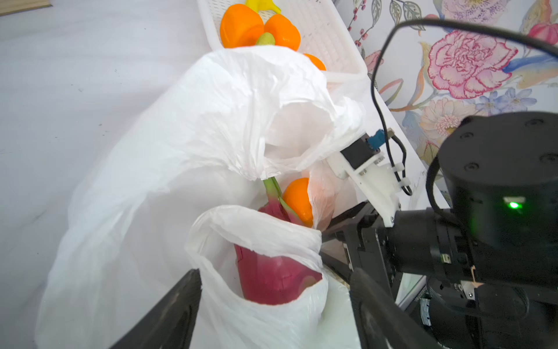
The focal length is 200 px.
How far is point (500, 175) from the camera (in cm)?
10.5
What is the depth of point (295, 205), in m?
0.25
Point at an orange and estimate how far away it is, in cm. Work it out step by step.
Pixel: (297, 199)
Edge pixels: (286, 204), (310, 202)
Apparent size = √((310 − 286)² + (204 − 202)²) = 24 px
Real size ≈ 3.0 cm
Depth = focal length × real size / apparent size = 200 × 3.0 / 24 = 25.0 cm
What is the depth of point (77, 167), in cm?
21.4
